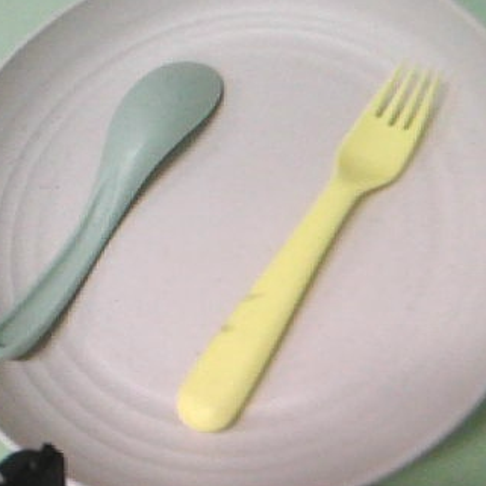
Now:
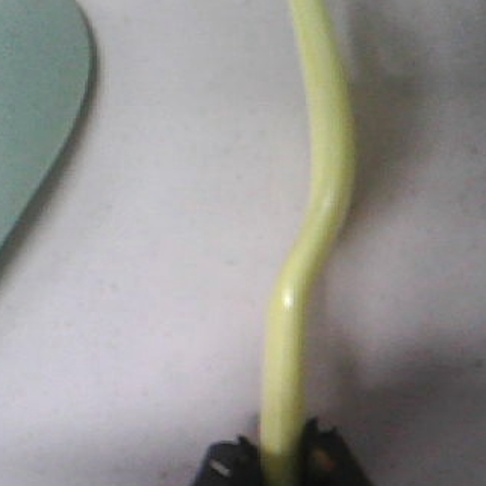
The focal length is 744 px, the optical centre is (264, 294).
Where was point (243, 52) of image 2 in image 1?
[288, 94]
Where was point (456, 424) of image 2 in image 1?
[361, 244]
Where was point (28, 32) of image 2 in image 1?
[200, 72]
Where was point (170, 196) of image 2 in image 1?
[246, 146]
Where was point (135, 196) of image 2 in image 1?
[231, 145]
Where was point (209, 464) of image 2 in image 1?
on the gripper
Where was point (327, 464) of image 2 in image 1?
on the gripper
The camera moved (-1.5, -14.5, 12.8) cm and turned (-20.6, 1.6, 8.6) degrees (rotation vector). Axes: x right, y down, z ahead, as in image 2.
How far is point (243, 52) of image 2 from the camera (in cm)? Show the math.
Match in image 1: (288, 94)
Lens distortion: small
Without the rotation = (288, 94) rotated by (20.6, -1.6, -8.6) degrees = (211, -238)
Shift in y = -238 - 52 = -290 px
Pixels from centre = -238 - 294 = -532 px
Depth = (focal length * move down - pixels from centre * move ahead) / shift = (744 * (-14.5) - (-532) * 12.8) / (-290) = (-10788 - (-6809.6)) / (-290) = -3978.4 / (-290) = 13.7 cm
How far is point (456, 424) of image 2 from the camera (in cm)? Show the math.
Match in image 1: (361, 244)
Lens distortion: small
Without the rotation = (361, 244) rotated by (20.6, -1.6, -8.6) degrees = (317, -57)
Shift in y = -57 - 424 = -481 px
Pixels from centre = -57 - 294 = -351 px
Depth = (focal length * move down - pixels from centre * move ahead) / shift = (744 * (-14.5) - (-351) * 12.8) / (-481) = (-10788 - (-4492.8)) / (-481) = -6295.2 / (-481) = 13.1 cm
